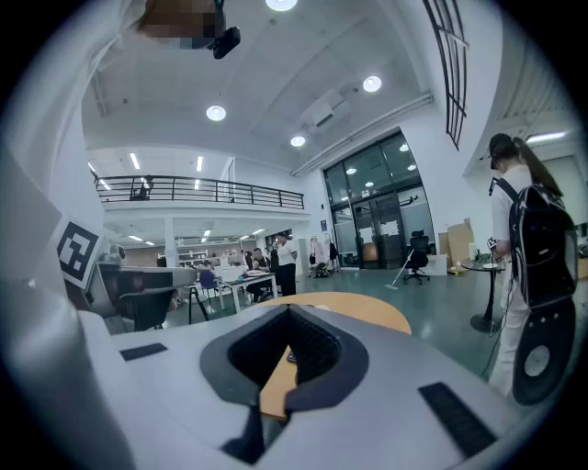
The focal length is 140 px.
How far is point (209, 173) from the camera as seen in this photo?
198.66 inches

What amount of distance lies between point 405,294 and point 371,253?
93.23 inches

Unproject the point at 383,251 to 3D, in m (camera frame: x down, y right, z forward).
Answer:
(0.475, 2.892, 3.973)

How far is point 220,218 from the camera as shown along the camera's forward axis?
144.56 inches

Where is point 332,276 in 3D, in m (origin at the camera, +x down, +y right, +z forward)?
(1.312, 1.295, 4.410)

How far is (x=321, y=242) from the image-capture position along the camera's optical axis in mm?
5433

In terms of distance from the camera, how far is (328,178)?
540.3 cm

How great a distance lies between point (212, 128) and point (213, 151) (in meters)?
0.741

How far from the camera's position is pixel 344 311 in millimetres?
737

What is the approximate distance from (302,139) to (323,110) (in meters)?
1.187

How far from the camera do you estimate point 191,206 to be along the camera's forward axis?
122.61 inches

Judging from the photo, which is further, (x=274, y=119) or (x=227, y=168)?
(x=227, y=168)

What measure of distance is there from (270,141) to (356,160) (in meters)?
3.266

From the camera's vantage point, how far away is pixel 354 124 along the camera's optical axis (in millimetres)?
3623

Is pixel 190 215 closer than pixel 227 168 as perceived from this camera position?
Yes

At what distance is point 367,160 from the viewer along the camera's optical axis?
13.391ft

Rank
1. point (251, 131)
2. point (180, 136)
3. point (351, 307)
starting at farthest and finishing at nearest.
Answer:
point (251, 131) > point (180, 136) > point (351, 307)

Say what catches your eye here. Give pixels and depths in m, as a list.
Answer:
- table (367, 310): 0.688 m
